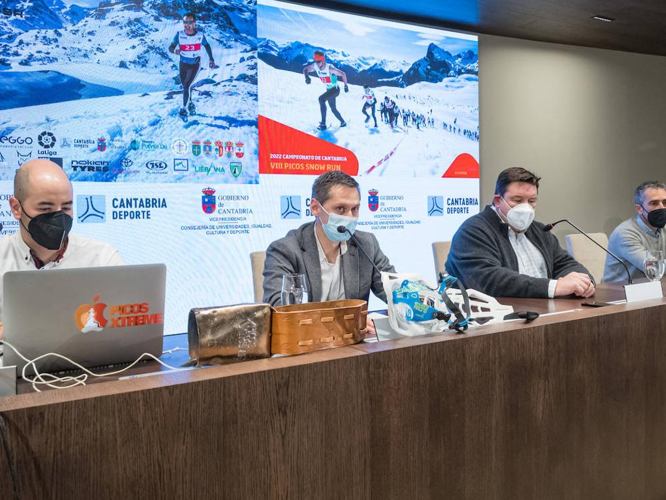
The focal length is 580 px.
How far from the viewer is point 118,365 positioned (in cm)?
133

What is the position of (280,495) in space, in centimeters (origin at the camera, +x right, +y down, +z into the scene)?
(-10, 46, 110)

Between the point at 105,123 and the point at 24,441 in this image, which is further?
the point at 105,123

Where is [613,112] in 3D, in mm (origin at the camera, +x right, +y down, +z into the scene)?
(2538, -1241, 5193)

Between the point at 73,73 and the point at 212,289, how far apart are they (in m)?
1.43

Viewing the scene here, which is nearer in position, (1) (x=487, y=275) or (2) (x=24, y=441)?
(2) (x=24, y=441)

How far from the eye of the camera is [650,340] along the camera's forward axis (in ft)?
5.87

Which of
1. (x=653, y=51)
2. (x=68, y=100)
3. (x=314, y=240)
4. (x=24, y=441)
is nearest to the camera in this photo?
(x=24, y=441)

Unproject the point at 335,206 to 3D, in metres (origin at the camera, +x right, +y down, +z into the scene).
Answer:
(0.01, -0.17, 2.21)

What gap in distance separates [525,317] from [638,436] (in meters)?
0.59

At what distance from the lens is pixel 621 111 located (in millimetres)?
5227

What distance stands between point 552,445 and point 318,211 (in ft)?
3.87

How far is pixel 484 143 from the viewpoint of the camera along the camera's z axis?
4.60 metres

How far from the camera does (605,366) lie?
1.65 meters

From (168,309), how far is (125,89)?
1.28 m

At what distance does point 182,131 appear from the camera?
11.4 ft

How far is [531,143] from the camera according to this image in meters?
4.81

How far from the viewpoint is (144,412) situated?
98cm

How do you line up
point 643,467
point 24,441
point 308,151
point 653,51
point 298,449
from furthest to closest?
point 653,51
point 308,151
point 643,467
point 298,449
point 24,441

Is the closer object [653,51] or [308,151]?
[308,151]

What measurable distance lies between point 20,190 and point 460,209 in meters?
3.28

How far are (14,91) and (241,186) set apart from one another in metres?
1.32

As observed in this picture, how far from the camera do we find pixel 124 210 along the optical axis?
10.9 feet
